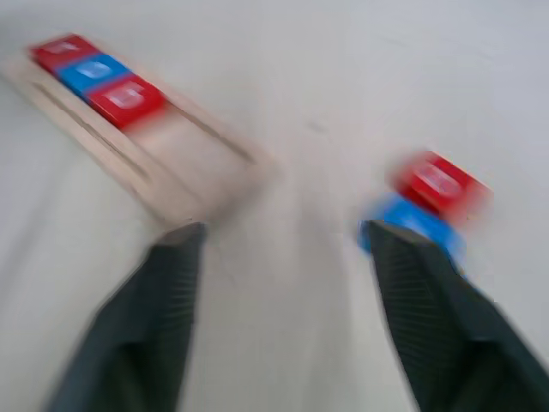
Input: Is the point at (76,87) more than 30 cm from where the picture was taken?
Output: Nope.
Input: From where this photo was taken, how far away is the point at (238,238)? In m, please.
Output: 0.146 m.
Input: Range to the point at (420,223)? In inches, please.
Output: 5.6 in.
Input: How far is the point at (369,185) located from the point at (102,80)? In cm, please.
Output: 15.5 cm.
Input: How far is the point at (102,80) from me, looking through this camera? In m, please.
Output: 0.187 m.
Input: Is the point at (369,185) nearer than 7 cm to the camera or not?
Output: Nope.
